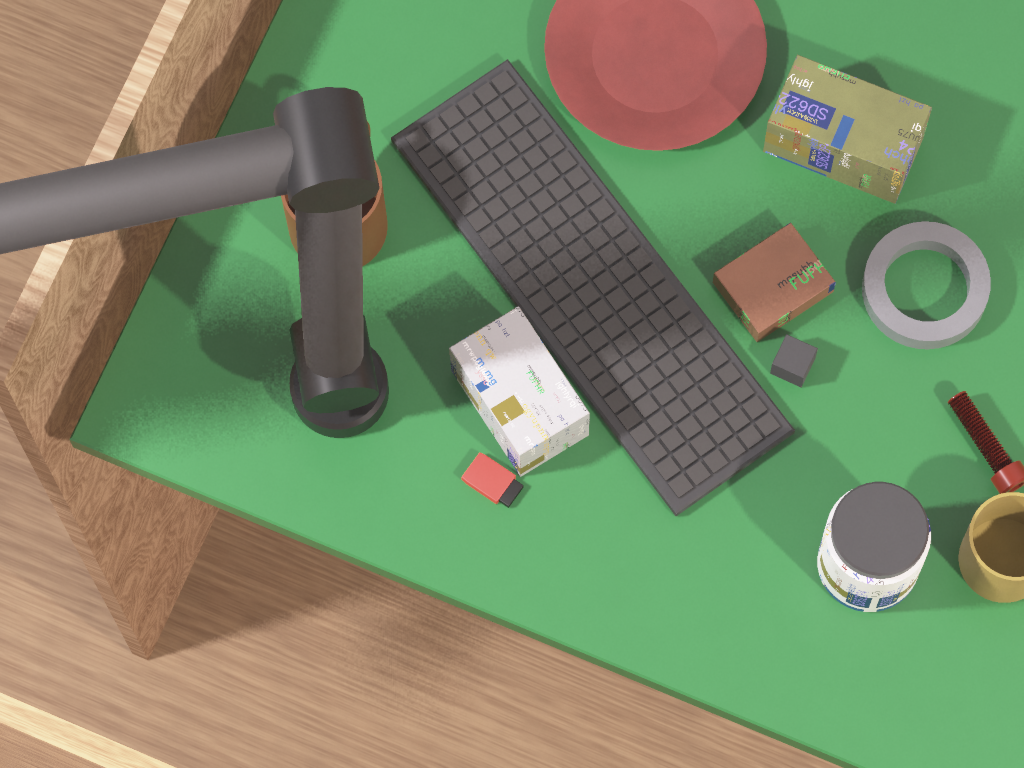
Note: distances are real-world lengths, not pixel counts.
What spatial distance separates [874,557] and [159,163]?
75.1 cm

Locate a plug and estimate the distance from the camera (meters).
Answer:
[492,480], 3.061 meters

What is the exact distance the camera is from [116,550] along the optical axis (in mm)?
3595

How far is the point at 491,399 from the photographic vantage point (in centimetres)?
301.9

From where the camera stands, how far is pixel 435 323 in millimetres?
3114

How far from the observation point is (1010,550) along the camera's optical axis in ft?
9.98

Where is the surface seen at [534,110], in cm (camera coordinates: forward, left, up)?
(315.5, -2.0, 24.7)

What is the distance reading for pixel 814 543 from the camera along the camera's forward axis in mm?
3051

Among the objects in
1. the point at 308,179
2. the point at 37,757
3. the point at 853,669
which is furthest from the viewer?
the point at 853,669

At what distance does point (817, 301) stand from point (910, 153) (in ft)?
0.51

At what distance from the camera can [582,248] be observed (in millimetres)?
3115

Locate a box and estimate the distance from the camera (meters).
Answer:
[846,129], 3.083 meters

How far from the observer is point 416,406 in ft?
10.14

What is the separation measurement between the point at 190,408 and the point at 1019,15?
0.84 metres

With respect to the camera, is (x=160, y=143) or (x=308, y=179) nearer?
(x=308, y=179)

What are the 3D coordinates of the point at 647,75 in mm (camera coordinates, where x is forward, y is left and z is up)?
(3177, -123, 281)

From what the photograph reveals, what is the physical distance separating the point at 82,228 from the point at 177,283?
60.1 centimetres

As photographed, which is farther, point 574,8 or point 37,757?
point 574,8

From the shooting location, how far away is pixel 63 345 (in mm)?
3074
